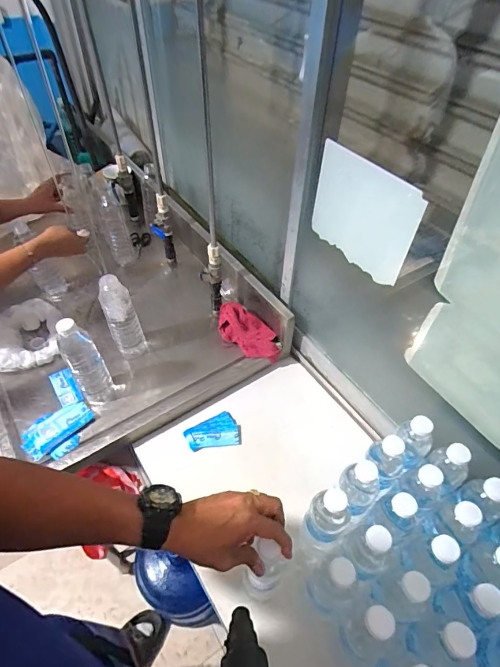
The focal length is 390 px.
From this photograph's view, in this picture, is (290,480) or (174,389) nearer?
(290,480)

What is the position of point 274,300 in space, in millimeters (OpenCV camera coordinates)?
(54, -71, 858)

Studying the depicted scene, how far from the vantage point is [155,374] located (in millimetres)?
872

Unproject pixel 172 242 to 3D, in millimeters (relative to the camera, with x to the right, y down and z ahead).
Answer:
(-205, -242, 1046)

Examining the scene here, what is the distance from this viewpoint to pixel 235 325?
90.8cm

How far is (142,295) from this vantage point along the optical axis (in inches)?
40.99

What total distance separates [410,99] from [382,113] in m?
0.05

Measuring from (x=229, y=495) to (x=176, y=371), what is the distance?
432 mm

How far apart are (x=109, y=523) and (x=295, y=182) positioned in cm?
59.6

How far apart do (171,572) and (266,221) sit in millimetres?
940

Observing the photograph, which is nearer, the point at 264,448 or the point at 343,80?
the point at 343,80

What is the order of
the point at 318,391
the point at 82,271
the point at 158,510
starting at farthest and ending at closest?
the point at 82,271 > the point at 318,391 > the point at 158,510

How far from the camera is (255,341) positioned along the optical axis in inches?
35.53

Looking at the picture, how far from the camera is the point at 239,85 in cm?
106.9

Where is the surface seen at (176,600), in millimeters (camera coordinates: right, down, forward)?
(-188, 681, 1004)

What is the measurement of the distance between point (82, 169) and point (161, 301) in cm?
40.3

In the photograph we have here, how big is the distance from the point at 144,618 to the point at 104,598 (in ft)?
0.51

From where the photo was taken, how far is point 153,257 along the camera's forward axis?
1.12 metres

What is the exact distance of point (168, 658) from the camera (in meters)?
1.18

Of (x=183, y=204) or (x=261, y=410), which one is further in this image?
(x=183, y=204)

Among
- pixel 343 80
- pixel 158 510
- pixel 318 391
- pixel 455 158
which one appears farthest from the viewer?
pixel 318 391

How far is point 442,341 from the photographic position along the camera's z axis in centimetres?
58.6

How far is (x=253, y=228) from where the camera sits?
3.296 ft
